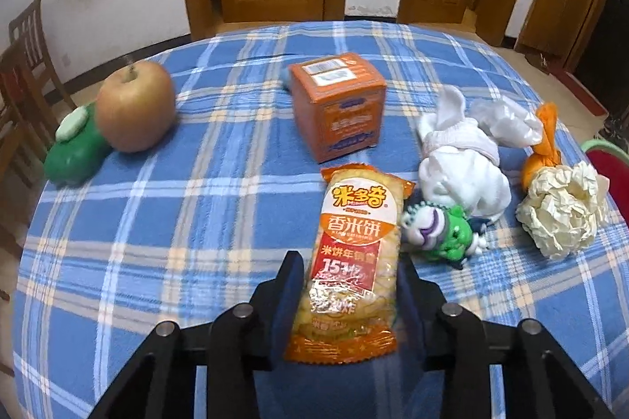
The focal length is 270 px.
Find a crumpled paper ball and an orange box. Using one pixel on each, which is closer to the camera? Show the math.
Crumpled paper ball: pixel (562, 211), depth ≈ 11.0 cm
Orange box: pixel (341, 104), depth ≈ 13.7 cm
Compare the depths: 11.0 < 13.7
Closer: crumpled paper ball
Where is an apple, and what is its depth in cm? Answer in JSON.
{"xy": [135, 112], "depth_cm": 13.0}
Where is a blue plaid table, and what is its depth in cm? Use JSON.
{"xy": [177, 232], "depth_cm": 12.9}
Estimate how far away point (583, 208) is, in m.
0.106
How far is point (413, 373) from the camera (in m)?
0.099
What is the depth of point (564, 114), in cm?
131.5
